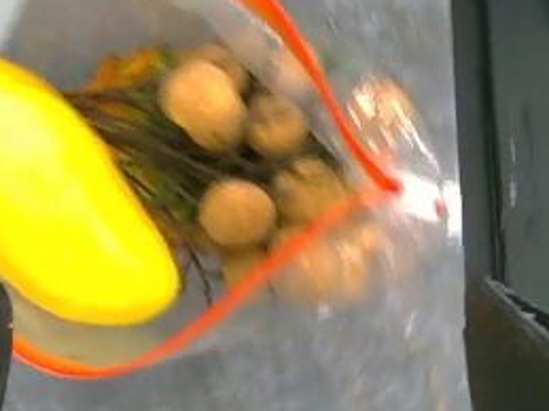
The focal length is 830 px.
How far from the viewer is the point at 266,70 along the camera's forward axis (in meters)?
0.27

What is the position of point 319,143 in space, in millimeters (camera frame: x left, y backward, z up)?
(-15, -280, 21)

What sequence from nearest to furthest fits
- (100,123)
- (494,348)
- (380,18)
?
(494,348), (100,123), (380,18)

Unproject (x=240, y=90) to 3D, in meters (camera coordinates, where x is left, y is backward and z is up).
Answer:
(0.012, -0.280, 0.039)

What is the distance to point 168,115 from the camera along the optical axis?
28.2cm

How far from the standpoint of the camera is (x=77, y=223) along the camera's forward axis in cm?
27.1

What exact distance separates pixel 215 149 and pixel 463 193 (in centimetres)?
22.0

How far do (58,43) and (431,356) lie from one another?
263 mm

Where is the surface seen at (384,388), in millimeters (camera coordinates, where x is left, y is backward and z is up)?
(-59, -451, -98)

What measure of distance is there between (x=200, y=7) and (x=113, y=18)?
0.160ft

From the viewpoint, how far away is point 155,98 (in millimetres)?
296

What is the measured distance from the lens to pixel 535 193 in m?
0.46

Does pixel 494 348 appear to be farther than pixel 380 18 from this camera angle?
No

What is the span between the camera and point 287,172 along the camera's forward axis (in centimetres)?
28.2

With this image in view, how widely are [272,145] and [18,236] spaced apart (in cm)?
8.9

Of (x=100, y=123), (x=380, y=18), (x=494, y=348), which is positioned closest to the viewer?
(x=494, y=348)

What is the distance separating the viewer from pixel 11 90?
0.889ft

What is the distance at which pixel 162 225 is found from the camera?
0.29m

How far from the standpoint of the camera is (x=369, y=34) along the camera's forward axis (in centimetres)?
49.0

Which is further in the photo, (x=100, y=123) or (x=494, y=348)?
(x=100, y=123)

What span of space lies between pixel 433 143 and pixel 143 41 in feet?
0.72

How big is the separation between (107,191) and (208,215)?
3.5 cm
